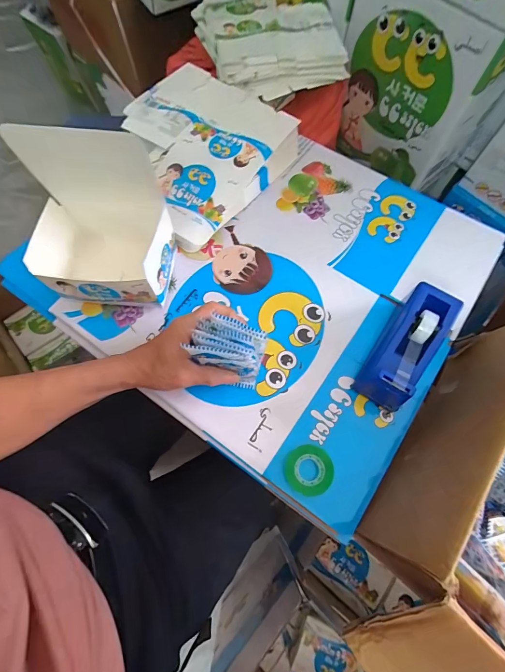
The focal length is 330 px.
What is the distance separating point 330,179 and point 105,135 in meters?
0.374

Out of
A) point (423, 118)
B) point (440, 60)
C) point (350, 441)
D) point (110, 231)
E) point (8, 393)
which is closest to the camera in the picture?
point (8, 393)

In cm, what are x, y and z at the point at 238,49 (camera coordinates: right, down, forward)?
(-2.6, -55.2, 64.3)

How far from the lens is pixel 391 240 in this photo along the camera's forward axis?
0.514m

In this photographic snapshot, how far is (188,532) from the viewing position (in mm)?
435

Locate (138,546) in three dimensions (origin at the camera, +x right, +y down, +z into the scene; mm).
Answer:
(-146, 273, 415)

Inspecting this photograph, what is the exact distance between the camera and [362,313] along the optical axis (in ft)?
1.512

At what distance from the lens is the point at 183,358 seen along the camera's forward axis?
0.362m

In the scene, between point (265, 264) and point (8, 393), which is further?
point (265, 264)

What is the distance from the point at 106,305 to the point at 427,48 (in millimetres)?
754

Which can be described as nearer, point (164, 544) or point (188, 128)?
point (164, 544)

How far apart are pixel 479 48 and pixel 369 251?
0.421 meters

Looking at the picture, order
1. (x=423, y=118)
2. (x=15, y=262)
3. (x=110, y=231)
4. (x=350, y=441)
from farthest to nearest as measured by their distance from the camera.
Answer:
(x=423, y=118), (x=110, y=231), (x=15, y=262), (x=350, y=441)

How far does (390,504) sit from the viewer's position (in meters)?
0.353

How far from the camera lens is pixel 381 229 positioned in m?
0.519

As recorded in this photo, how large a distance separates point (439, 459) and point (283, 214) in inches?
16.17

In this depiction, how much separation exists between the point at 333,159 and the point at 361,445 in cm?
48.1

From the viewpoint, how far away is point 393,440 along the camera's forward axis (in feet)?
1.327

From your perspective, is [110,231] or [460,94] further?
[460,94]

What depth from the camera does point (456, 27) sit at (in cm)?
57.8

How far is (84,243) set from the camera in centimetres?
52.6

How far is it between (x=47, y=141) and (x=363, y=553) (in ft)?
2.410

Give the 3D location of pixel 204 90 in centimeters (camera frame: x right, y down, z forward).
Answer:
(-8.1, -42.0, 57.1)
